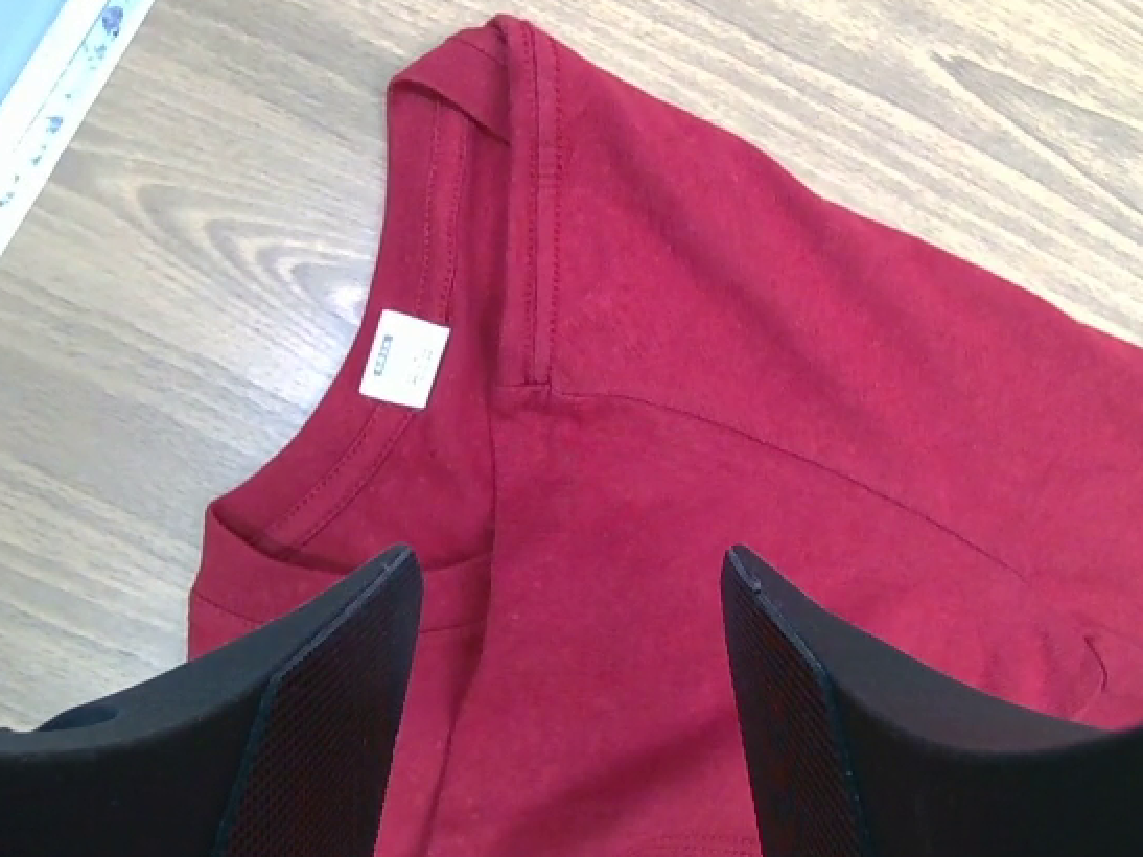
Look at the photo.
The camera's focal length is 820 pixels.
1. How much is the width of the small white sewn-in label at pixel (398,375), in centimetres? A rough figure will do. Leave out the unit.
2
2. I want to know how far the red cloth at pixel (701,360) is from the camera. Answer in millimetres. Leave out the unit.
259
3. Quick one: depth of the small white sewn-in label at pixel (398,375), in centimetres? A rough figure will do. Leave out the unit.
25
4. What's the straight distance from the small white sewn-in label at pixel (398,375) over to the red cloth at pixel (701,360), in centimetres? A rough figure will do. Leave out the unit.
9
